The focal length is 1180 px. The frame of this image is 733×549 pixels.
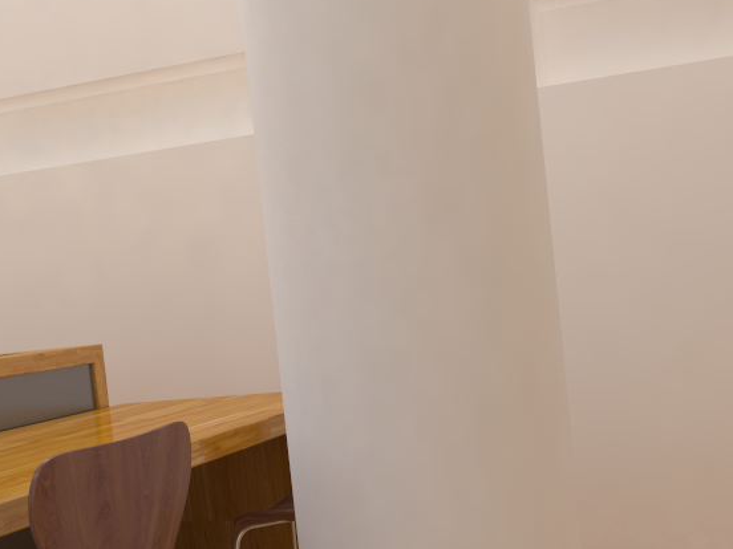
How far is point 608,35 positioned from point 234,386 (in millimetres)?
1588

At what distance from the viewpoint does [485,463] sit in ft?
5.19

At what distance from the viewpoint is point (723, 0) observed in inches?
136

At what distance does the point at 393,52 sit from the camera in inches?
62.2

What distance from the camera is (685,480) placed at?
3.30 m

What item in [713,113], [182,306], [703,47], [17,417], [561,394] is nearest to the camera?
[561,394]

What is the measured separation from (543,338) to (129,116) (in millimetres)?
2783

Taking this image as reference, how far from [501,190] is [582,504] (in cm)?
199

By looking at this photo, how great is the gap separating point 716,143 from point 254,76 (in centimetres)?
190

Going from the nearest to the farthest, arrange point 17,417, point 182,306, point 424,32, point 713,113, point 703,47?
1. point 424,32
2. point 17,417
3. point 713,113
4. point 703,47
5. point 182,306

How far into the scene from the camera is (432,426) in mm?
1573

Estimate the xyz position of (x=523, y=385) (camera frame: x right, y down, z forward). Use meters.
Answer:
(0.22, 0.15, 1.62)

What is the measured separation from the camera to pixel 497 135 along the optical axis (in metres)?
1.62

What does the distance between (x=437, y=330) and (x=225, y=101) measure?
259 centimetres

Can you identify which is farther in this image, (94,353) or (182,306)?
(182,306)

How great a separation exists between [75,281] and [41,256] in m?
0.16

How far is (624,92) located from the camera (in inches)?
131

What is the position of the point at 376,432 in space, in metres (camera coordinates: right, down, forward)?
(0.01, 0.22, 1.59)

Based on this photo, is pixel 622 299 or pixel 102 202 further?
pixel 102 202

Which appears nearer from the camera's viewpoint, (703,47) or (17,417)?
(17,417)

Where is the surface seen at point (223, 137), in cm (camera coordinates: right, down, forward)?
(-48, -46, 402)

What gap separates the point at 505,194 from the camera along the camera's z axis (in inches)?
63.9

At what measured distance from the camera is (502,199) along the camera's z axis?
1.62 meters
